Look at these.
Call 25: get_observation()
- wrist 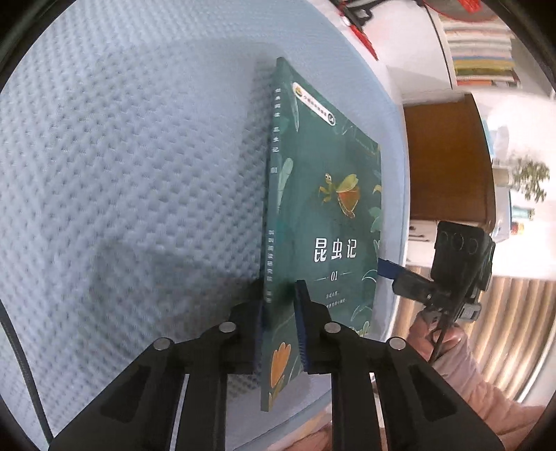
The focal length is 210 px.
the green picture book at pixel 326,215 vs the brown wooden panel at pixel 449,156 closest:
green picture book
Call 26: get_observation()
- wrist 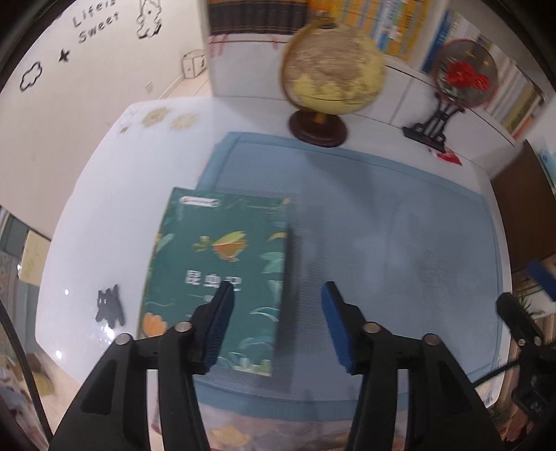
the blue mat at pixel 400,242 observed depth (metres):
0.339
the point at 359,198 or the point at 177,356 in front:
point at 177,356
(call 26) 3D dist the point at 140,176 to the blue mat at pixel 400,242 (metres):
0.537
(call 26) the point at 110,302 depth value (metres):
0.281
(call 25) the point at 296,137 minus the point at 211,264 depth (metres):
0.029
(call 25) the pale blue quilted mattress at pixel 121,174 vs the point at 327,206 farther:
point at 327,206
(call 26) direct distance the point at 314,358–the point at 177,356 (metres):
0.262
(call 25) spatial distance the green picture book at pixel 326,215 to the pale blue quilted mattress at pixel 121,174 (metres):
0.133
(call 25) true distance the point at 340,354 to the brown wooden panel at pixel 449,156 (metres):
0.613
